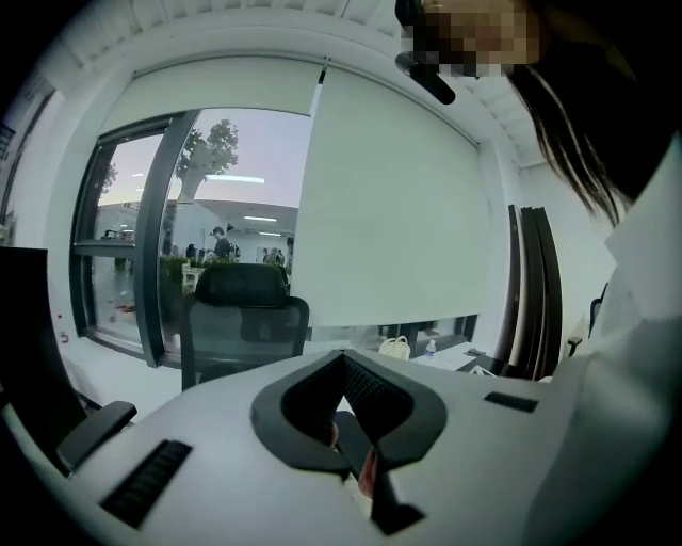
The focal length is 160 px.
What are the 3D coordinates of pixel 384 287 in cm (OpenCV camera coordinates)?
(23.6, 8.3, 86.3)

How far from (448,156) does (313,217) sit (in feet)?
4.170

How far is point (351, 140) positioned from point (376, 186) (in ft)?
1.028

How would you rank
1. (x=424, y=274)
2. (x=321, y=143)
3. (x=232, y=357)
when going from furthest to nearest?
(x=424, y=274), (x=321, y=143), (x=232, y=357)

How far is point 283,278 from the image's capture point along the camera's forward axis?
638 millimetres

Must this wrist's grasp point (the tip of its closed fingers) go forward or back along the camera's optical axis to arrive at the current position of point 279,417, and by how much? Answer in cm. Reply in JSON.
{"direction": "back", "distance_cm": 6.7}

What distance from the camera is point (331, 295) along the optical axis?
779 millimetres

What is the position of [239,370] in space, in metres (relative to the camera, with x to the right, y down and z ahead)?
(-0.359, 0.347, 0.461)

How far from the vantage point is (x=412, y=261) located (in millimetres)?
919

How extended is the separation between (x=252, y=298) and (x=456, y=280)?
131.0 cm

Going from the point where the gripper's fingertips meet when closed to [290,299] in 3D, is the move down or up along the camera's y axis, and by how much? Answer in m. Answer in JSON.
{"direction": "down", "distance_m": 0.058}

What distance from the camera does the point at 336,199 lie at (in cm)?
76.4

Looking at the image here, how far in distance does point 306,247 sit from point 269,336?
0.415 m

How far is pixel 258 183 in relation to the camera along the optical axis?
2.629ft

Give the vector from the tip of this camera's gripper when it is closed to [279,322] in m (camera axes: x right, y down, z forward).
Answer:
(-0.249, 0.144, 0.485)

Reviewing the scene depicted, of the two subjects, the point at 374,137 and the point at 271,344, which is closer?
the point at 271,344

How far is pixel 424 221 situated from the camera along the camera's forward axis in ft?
3.080

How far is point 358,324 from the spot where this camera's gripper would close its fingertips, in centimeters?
75.1

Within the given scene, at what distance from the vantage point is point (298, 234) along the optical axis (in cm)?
72.5

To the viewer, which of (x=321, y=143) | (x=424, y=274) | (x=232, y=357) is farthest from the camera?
(x=424, y=274)

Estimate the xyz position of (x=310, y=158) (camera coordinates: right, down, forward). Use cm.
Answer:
(-15.5, -58.2, 71.4)

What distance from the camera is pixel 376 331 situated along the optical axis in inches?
47.16

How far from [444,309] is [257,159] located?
1563mm

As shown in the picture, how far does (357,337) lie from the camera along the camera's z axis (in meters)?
1.200

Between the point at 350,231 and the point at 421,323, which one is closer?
the point at 350,231

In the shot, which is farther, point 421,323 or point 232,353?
point 421,323

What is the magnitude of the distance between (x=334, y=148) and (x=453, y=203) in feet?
3.122
